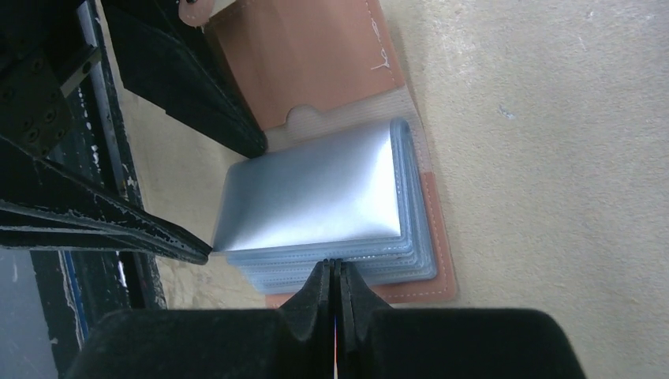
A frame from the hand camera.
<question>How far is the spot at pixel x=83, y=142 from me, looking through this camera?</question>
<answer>Roughly 26.0cm</answer>
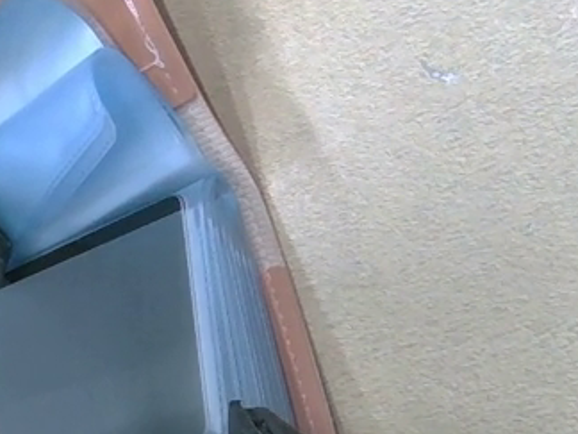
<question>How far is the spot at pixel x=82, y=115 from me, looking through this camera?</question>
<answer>Roughly 15.1cm</answer>
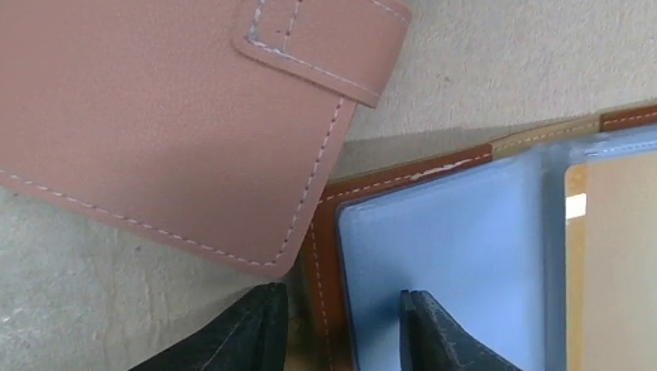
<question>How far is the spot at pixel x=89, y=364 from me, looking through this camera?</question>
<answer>Roughly 14.7cm</answer>
